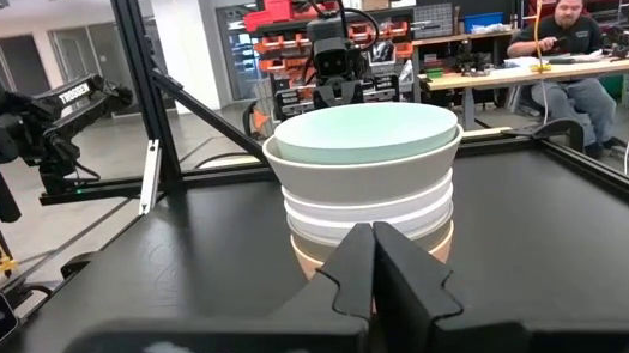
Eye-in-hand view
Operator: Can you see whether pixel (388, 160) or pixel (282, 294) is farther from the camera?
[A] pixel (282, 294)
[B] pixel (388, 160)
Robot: A
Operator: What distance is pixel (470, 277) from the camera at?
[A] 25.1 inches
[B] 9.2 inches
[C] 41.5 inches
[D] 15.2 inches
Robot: D
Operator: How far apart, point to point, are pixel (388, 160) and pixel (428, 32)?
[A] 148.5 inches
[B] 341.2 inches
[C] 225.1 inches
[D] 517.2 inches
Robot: A
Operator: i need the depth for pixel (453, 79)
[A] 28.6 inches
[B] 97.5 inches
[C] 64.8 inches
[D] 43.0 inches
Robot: B
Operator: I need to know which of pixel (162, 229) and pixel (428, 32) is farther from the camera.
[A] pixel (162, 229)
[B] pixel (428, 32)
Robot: B
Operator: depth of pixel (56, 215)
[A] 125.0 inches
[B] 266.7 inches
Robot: A
